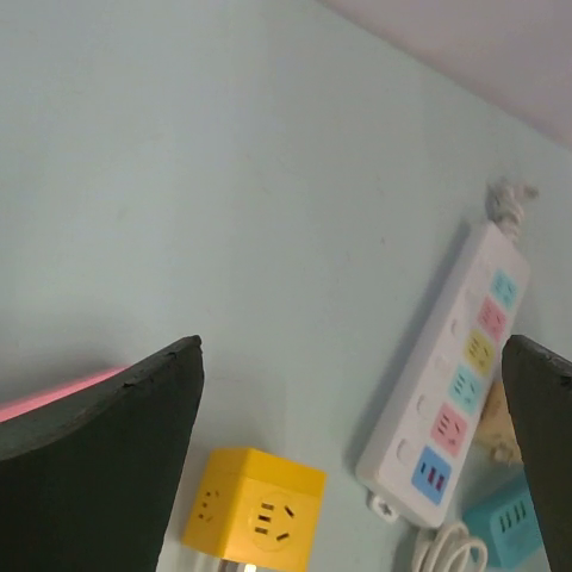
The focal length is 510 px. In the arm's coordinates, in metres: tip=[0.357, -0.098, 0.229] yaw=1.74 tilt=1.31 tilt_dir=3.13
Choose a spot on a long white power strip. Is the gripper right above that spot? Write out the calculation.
Long white power strip: at (410, 464)
Where the gripper would land: (148, 427)
Error right in the picture ≈ 0.190 m
Error up in the picture ≈ -0.017 m
Picture right, in the arm's axes = (cos(yaw), sin(yaw)) = (cos(1.74), sin(1.74)) = (-0.168, 0.986)
Picture up, in the arm's axes = (-sin(yaw), cos(yaw)) = (-0.986, -0.168)
Move = error right · picture right + error up · picture up = 0.190 · (-0.168, 0.986) + (-0.017) · (-0.986, -0.168) = (-0.015, 0.190) m
Goal = tip + move = (0.357, -0.098) + (-0.015, 0.190) = (0.342, 0.092) m
Length of the move = √((-0.015)² + 0.190²) = 0.191 m
Lined up (within 0.02 m)? 0.191 ≥ 0.02, so no
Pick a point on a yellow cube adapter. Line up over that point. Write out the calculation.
Yellow cube adapter: at (253, 518)
Where the gripper would land: (148, 427)
Error right in the picture ≈ 0.049 m
Error up in the picture ≈ -0.051 m
Picture right, in the arm's axes = (cos(yaw), sin(yaw)) = (cos(1.74), sin(1.74)) = (-0.168, 0.986)
Picture up, in the arm's axes = (-sin(yaw), cos(yaw)) = (-0.986, -0.168)
Move = error right · picture right + error up · picture up = 0.049 · (-0.168, 0.986) + (-0.051) · (-0.986, -0.168) = (0.042, 0.057) m
Goal = tip + move = (0.357, -0.098) + (0.042, 0.057) = (0.399, -0.041) m
Length of the move = √(0.042² + 0.057²) = 0.071 m
Lined up before the move (within 0.02 m)? 0.071 ≥ 0.02, so no
